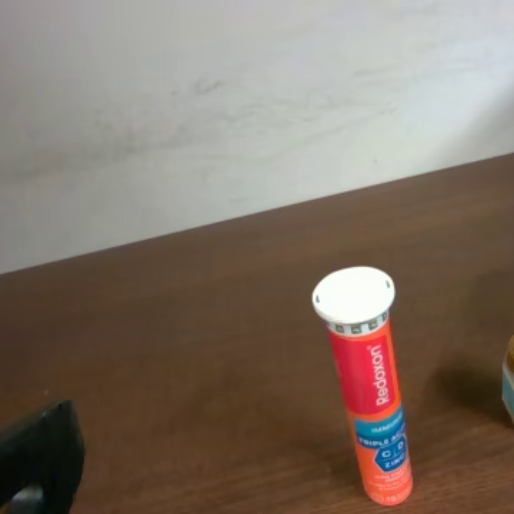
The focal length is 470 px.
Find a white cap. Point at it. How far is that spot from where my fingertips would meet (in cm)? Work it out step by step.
Where the fingertips would meet: pixel (306, 422), depth ≈ 9.5 cm
White cap: pixel (354, 293), depth ≈ 18.1 cm
Ahead = object depth - fingertip depth = 18.1 - 9.5 = 8.6 cm
Right of the fingertips ≈ 1.8 cm
Down from the fingertips ≈ -2.0 cm
Total distance = sqrt(ahead^2 + right^2 + down^2) = sqrt(8.6^2 + 1.8^2 + (-2.0)^2) = 9.0 cm
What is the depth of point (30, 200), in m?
0.583
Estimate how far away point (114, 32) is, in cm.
50.5
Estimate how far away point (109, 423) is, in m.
0.344
